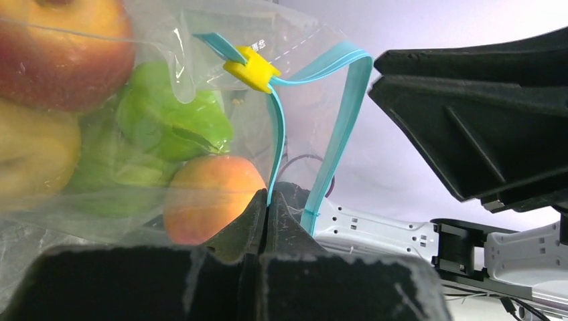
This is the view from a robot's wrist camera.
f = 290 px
Of the point at 449,173 and the point at 358,21, the lower depth value goes to the point at 449,173.
From the camera's viewpoint, the closer of the point at 449,122 and the point at 312,18 is the point at 449,122.
The point at 431,80 lies at a distance from the point at 312,18 of about 21.4 inches.
Between the point at 277,199 and the point at 492,160, the one that lies farther from the camera is the point at 492,160.
Seen from the camera, the point at 431,80 lies at a depth of 5.4 inches.
The real-world distance between the point at 449,173 and the point at 449,122 is approximately 1.3 inches.
